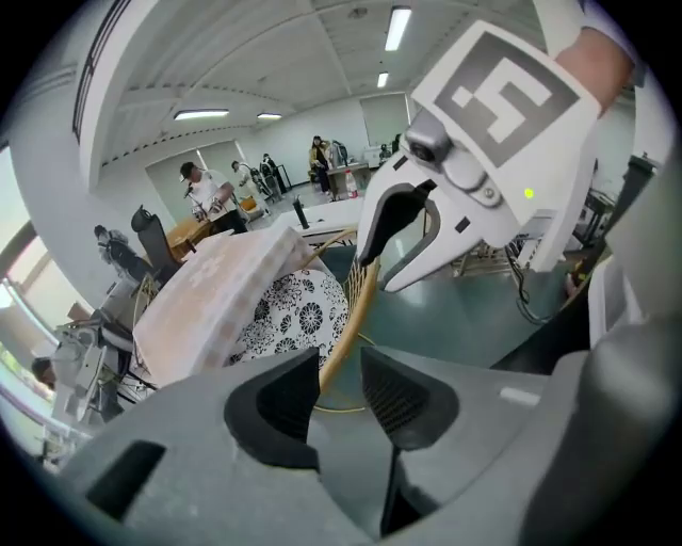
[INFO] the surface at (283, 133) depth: 424.5 centimeters.
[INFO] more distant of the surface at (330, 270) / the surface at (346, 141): The surface at (346, 141).
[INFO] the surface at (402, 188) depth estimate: 12.1 centimeters.
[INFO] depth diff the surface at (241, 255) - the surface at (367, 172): -238.0 centimeters.
